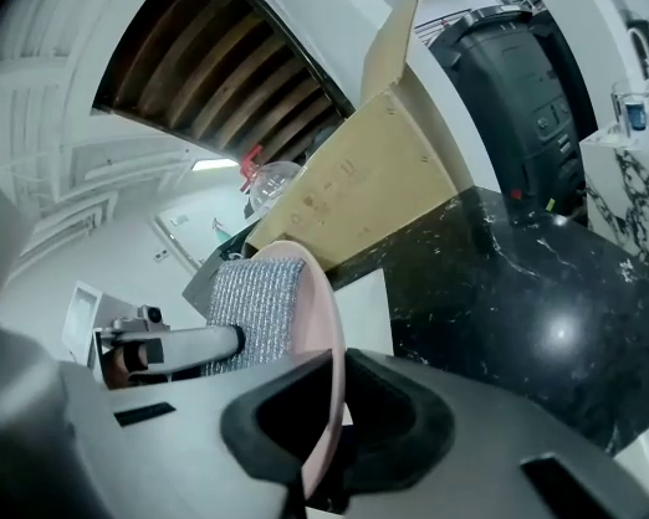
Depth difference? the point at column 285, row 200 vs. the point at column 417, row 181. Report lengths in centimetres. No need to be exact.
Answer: 7
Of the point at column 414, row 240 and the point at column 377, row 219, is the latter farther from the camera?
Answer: Yep.
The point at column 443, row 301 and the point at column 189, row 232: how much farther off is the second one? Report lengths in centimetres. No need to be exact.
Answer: 227
